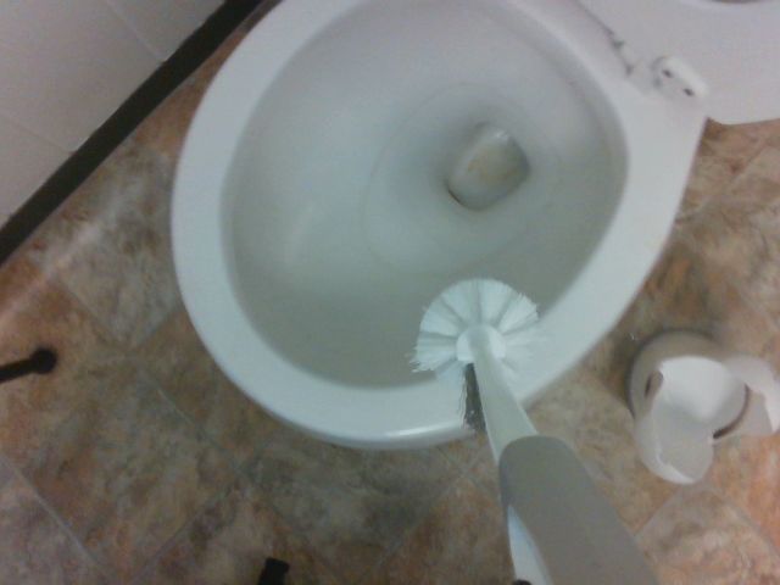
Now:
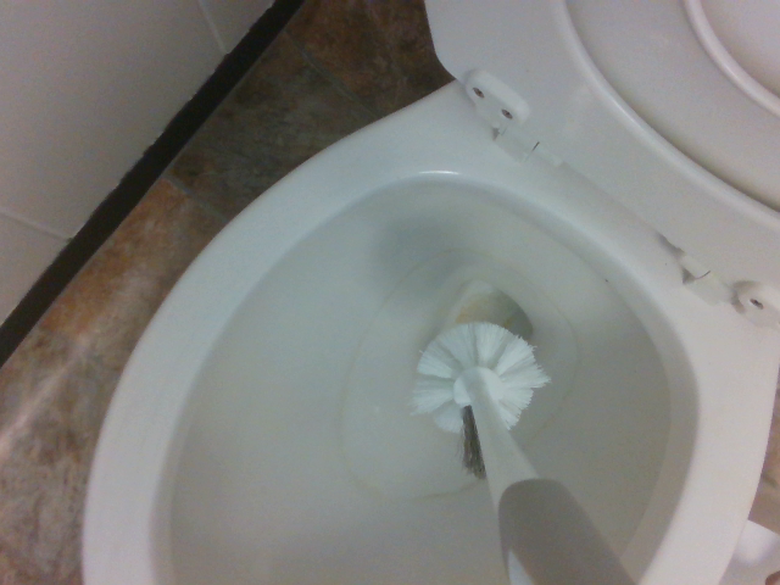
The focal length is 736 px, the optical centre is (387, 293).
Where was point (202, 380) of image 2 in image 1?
[264, 113]
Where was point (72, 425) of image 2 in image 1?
[151, 225]
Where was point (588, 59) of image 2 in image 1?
out of view
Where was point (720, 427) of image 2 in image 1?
[643, 189]
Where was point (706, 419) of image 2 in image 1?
[633, 183]
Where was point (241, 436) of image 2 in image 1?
[287, 182]
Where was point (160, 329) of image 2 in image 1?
[239, 68]
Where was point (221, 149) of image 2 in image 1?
hidden
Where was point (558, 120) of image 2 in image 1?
out of view
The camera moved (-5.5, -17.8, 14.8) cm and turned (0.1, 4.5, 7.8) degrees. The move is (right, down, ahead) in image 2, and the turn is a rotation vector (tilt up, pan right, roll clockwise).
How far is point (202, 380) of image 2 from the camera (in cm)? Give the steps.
Same point in image 1: (264, 113)
Lens distortion: small
Without the rotation = (264, 113) rotated by (-0.1, -4.5, -7.8) degrees = (180, 134)
Parallax in y = 134 - 380 = -246 px
Pixels from centre = 134 - 293 = -159 px
Depth = (focal length * move down - pixels from centre * move ahead) / parallax = (736 * (-17.8) - (-159) * 14.8) / (-246) = (-13100.8 - (-2353.2)) / (-246) = -10747.6 / (-246) = 43.7 cm
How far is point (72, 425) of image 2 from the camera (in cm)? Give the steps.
Same point in image 1: (151, 225)
Lens distortion: small
Without the rotation = (151, 225) rotated by (-0.1, -4.5, -7.8) degrees = (78, 262)
Parallax in y = 262 - 425 = -163 px
Pixels from centre = 262 - 293 = -31 px
Depth = (focal length * move down - pixels from centre * move ahead) / parallax = (736 * (-17.8) - (-31) * 14.8) / (-163) = (-13100.8 - (-458.8)) / (-163) = -12642 / (-163) = 77.6 cm
